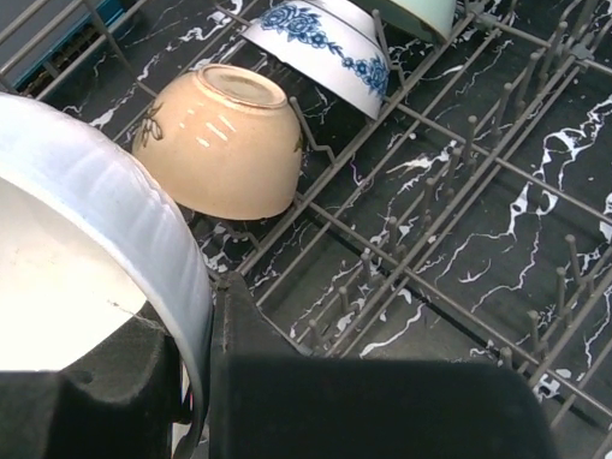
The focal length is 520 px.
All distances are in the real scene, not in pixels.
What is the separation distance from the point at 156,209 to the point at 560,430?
0.347m

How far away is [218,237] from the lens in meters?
0.431

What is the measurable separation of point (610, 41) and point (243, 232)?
0.333 metres

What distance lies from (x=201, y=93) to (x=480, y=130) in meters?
0.239

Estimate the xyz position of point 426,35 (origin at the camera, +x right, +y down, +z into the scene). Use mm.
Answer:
(93, -154, 426)

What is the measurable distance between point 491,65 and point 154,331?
43.4 cm

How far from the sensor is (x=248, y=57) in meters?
0.492

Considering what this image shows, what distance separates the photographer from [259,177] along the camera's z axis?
31.4 cm

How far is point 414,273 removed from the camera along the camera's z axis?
40.0cm

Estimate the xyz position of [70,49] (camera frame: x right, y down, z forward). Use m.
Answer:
(-0.238, -0.182, 0.494)

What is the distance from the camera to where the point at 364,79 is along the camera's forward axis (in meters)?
0.351

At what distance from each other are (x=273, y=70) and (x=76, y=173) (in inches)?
16.57

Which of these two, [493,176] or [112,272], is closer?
[112,272]

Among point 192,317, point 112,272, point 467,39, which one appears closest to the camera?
point 192,317

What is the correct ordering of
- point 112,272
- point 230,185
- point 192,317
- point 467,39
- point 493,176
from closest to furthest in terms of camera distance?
1. point 192,317
2. point 112,272
3. point 230,185
4. point 493,176
5. point 467,39

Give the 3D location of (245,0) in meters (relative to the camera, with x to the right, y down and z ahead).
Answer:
(-0.062, -0.232, 0.518)

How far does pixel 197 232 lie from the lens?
0.435 m

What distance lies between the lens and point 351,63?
34.3 centimetres

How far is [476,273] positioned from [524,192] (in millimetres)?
74

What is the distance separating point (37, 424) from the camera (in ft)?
0.104

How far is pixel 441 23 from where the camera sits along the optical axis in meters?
0.389

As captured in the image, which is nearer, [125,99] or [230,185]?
[230,185]
